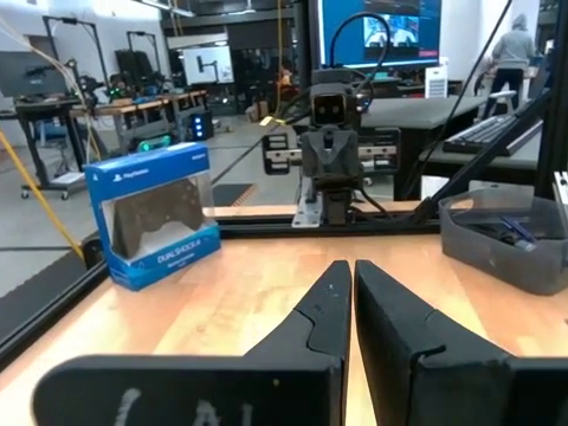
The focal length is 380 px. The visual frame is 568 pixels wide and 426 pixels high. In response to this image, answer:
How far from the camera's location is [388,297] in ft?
0.260

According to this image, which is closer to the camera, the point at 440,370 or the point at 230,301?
the point at 440,370

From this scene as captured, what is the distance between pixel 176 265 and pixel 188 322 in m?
0.151

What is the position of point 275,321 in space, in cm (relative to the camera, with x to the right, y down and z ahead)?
(-1.0, 13.4, 47.5)

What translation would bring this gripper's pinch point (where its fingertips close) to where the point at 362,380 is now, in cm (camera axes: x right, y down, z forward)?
(5.9, 14.4, 25.9)

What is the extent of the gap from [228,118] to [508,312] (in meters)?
6.419

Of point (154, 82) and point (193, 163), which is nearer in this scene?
point (193, 163)

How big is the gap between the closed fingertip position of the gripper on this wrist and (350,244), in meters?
0.560

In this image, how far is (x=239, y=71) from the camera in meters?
5.871

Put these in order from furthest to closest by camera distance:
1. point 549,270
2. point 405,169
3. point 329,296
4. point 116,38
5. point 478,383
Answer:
point 116,38 > point 405,169 > point 549,270 > point 329,296 > point 478,383

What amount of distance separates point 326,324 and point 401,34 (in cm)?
138.1

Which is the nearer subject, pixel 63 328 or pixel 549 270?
pixel 549 270

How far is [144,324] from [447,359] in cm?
49.9

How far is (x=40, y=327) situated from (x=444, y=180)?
866 mm

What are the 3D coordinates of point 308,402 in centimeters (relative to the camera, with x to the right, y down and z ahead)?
(0.2, 1.8, 3.6)

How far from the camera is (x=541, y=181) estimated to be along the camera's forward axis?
1.991 feet

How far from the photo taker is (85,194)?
425.7 centimetres

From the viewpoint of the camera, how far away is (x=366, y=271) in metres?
0.096

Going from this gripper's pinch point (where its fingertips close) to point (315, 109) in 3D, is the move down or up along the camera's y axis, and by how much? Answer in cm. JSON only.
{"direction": "up", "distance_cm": 15.6}

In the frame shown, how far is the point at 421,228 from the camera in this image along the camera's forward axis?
0.666 m

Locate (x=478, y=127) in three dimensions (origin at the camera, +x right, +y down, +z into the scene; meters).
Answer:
(0.554, -0.244, 1.051)

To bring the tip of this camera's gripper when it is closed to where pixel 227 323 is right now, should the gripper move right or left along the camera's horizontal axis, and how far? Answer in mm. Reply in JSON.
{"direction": "left", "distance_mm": 87}

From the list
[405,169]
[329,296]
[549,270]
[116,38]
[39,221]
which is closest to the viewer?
[329,296]

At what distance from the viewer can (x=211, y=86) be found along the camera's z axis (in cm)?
585.0

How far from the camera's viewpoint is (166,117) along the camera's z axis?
5.654 m

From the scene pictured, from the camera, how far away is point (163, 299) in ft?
1.796

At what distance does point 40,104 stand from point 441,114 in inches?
161.10
